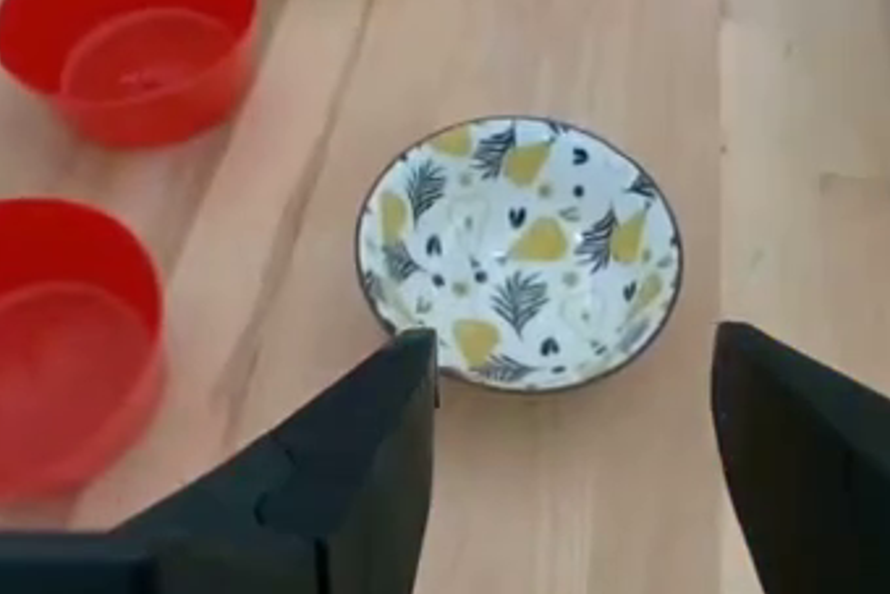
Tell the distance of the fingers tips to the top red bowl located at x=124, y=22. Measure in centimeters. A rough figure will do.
Roughly 41 cm.

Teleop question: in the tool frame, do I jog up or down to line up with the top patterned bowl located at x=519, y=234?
Down.

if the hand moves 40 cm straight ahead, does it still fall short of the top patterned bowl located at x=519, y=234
No.

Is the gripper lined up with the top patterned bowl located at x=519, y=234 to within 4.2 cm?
No.

